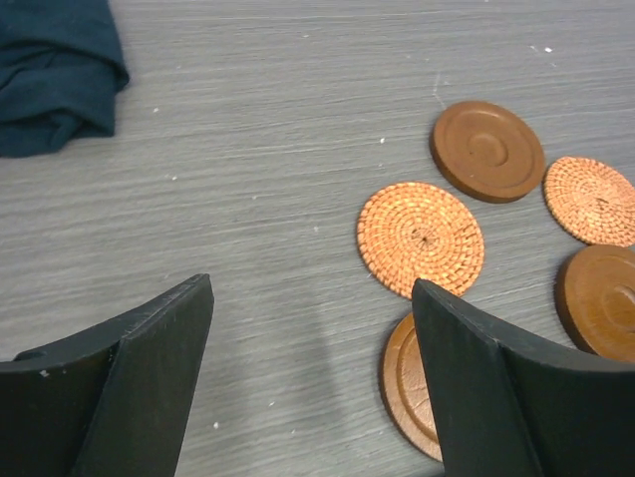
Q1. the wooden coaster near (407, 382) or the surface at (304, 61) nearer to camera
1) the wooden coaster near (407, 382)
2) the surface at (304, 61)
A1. 1) the wooden coaster near (407, 382)

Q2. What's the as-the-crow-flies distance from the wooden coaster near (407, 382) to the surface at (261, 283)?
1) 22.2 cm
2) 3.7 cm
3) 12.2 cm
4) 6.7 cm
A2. 3) 12.2 cm

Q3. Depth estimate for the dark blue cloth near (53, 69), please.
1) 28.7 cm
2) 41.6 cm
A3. 1) 28.7 cm

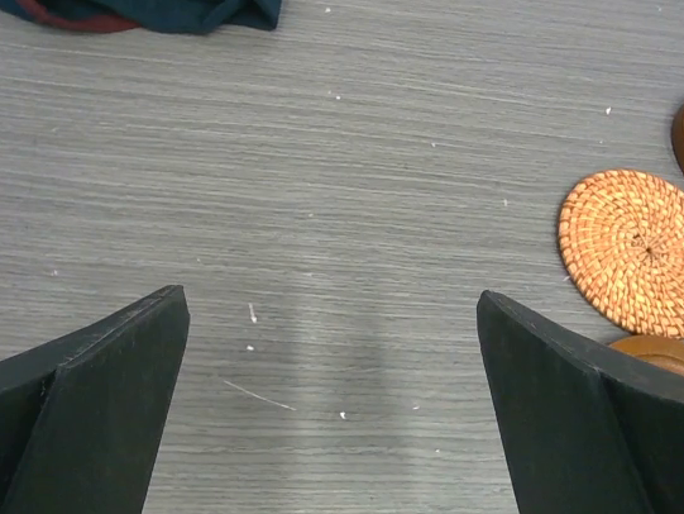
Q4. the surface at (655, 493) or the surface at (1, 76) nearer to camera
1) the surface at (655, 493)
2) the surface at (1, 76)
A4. 1) the surface at (655, 493)

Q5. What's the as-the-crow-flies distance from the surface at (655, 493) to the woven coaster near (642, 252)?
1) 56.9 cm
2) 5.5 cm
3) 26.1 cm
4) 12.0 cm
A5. 3) 26.1 cm

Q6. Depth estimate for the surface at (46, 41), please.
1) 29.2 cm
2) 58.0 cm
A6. 1) 29.2 cm

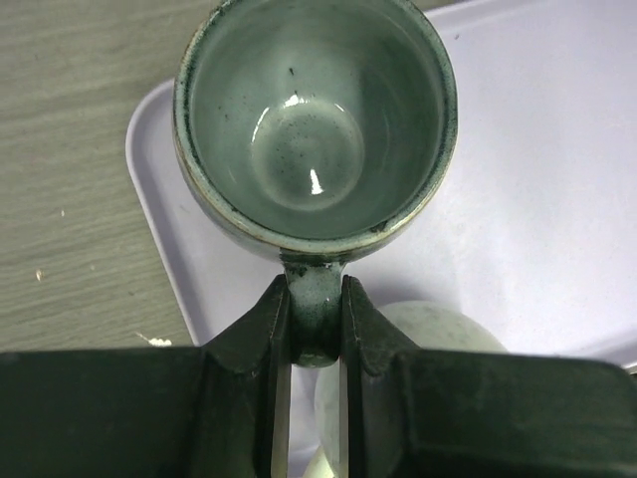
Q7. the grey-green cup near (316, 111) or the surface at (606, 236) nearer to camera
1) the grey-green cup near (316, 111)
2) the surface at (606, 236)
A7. 1) the grey-green cup near (316, 111)

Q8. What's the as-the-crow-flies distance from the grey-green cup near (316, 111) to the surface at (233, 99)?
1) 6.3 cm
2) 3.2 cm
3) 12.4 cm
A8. 2) 3.2 cm

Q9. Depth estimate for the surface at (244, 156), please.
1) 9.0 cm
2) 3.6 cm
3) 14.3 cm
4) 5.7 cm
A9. 3) 14.3 cm

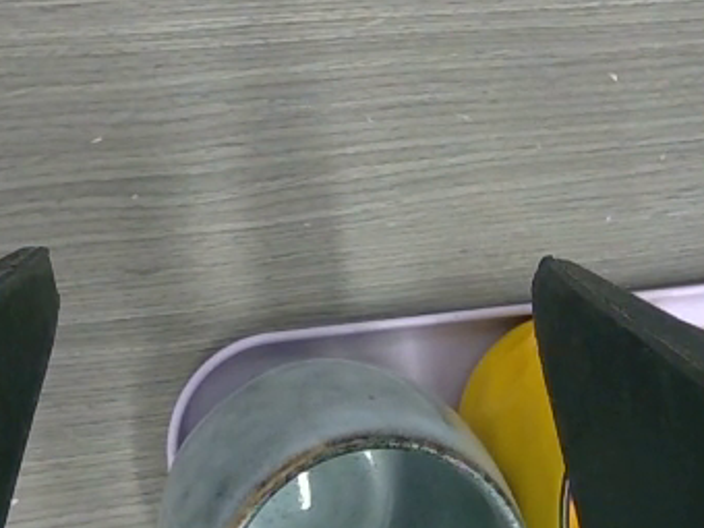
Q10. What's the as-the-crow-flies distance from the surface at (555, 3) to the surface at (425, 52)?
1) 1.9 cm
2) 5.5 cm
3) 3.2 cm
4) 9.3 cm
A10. 2) 5.5 cm

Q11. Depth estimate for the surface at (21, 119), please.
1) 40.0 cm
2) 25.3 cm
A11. 2) 25.3 cm

